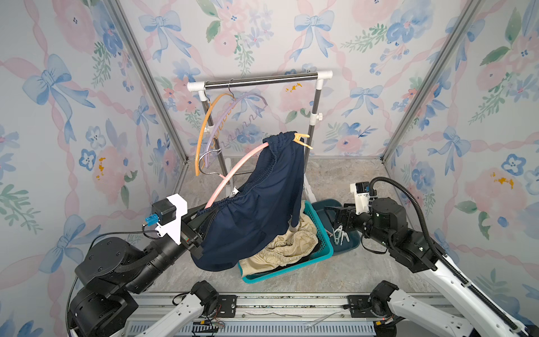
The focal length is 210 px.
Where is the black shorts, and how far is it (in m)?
(317, 249), 0.815 m
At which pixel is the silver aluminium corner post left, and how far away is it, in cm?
(161, 103), 97.3 cm
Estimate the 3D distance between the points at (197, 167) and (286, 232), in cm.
39.8
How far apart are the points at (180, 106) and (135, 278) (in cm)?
88.0
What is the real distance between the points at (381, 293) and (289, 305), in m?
0.323
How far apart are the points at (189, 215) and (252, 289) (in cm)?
52.1
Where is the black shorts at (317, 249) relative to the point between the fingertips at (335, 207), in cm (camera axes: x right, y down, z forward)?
-3.4, 18.1, 11.7
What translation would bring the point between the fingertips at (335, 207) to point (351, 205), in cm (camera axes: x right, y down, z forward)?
5.3, -0.6, -0.2
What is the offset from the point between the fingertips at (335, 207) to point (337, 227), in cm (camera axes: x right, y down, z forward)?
-1.5, 5.0, -7.8
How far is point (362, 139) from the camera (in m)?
1.176
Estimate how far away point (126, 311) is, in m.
0.341
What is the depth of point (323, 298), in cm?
79.2
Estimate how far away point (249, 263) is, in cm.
72.0
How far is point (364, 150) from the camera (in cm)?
124.1
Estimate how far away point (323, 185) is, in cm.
110.8
